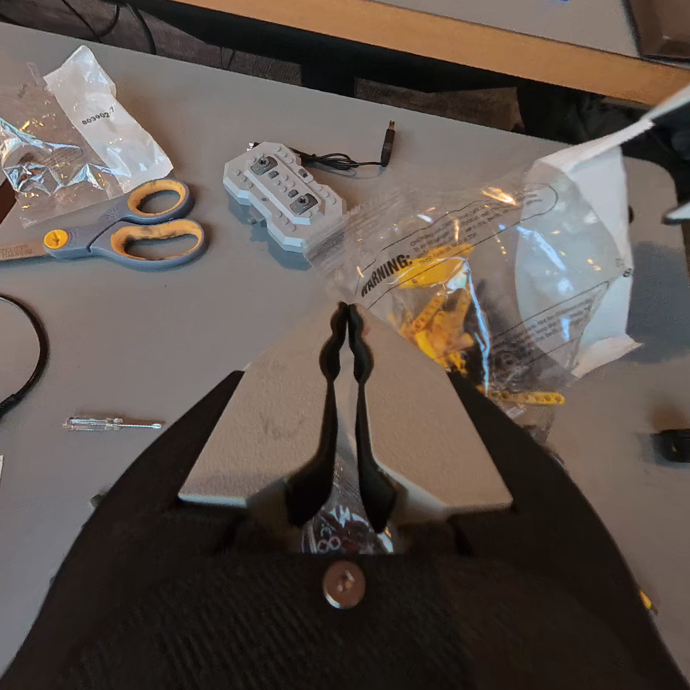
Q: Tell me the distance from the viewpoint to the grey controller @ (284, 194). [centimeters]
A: ~26.7 cm.
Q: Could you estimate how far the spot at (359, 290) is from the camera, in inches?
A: ~5.9 in.
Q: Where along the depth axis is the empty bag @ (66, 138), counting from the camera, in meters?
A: ~0.283 m.
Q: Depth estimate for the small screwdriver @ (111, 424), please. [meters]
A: ~0.235 m.
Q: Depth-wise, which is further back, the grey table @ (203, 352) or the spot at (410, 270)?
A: The grey table @ (203, 352).
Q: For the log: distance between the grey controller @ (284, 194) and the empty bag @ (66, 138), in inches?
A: ~7.4 in.
